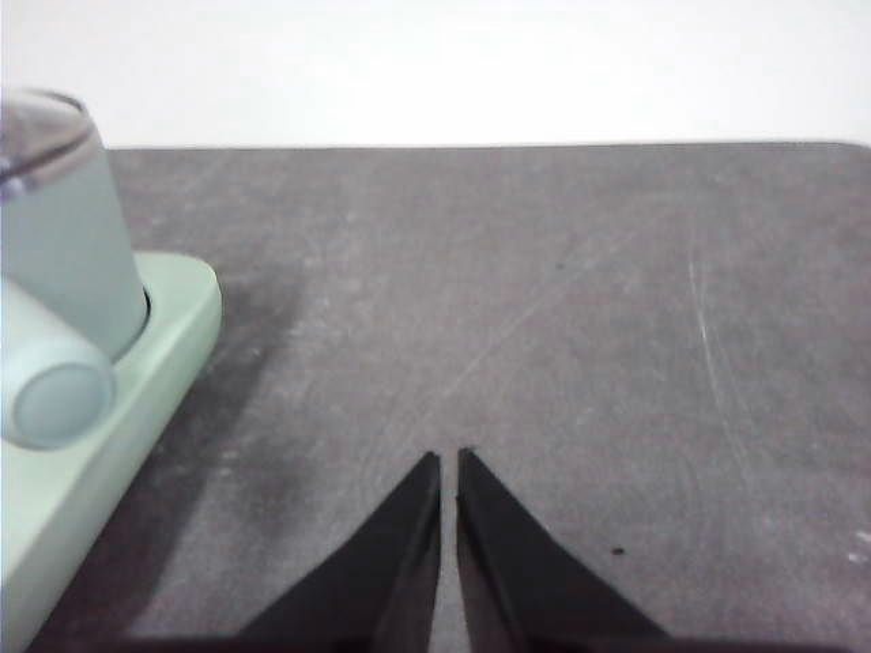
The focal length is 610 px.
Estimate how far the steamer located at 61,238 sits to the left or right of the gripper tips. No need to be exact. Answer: 14 cm left, more or less.
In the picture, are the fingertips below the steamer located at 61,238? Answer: Yes.
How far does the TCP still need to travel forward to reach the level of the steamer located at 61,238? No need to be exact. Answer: The steamer located at 61,238 is 12 cm ahead.
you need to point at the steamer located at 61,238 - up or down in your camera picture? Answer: The gripper should go up.
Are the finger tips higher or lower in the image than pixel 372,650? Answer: The finger tips are higher in the image.
